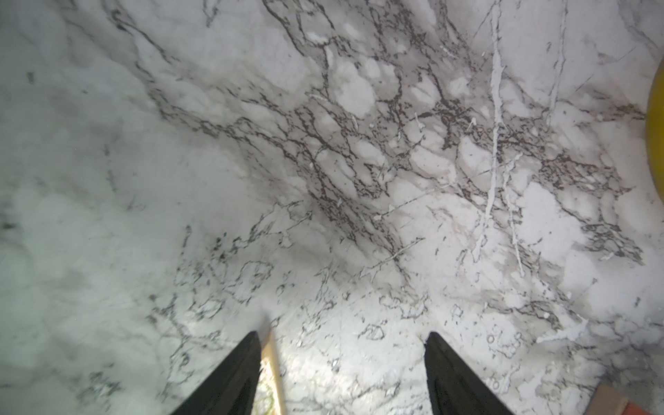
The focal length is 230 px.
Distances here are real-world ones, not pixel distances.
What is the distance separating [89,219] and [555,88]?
0.287m

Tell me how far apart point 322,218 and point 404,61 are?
101mm

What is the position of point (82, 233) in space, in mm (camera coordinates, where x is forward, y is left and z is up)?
(109, 122, -9)

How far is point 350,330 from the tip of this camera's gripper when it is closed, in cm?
4.5

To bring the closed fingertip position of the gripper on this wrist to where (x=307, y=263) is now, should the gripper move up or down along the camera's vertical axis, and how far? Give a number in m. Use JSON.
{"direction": "up", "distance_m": 0.025}

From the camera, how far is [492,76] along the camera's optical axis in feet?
0.498

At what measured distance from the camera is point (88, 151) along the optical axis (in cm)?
10.8

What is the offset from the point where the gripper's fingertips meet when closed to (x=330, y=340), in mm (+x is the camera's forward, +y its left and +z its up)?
(40, 6, -18)

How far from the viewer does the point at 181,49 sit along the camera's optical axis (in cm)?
11.5

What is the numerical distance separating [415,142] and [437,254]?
0.218ft

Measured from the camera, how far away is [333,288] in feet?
0.439

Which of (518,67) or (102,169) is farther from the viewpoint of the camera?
(518,67)

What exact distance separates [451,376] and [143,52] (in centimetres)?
18.1

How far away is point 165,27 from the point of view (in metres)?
0.113

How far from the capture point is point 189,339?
119 mm

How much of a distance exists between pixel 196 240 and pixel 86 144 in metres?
0.063

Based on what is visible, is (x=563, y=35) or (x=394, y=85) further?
(x=563, y=35)

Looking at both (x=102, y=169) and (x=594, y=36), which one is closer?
(x=102, y=169)

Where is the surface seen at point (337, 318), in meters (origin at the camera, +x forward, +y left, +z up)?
(0.135, 0.002, -0.057)

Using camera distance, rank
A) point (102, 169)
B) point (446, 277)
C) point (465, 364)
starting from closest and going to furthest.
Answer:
point (465, 364) < point (102, 169) < point (446, 277)

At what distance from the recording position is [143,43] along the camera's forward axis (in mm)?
111

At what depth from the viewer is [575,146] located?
16.7 centimetres

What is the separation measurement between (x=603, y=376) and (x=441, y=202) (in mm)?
190

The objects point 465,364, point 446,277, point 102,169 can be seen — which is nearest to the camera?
point 465,364

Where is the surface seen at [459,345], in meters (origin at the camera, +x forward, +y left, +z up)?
(0.152, -0.076, -0.081)

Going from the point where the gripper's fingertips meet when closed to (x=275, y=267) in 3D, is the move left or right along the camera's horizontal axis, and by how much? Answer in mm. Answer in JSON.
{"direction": "left", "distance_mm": 35}

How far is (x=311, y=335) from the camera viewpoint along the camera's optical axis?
132 millimetres
